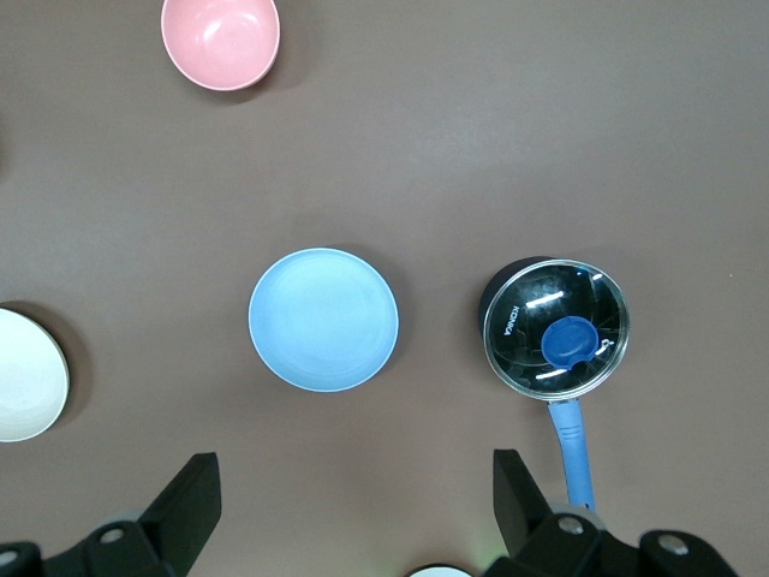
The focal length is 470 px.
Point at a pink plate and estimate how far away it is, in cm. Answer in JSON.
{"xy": [222, 42], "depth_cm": 55.5}
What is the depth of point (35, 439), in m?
0.681
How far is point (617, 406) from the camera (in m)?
0.641
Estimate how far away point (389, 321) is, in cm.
62.6
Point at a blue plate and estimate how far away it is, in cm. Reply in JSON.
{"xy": [325, 309], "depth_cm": 63.2}
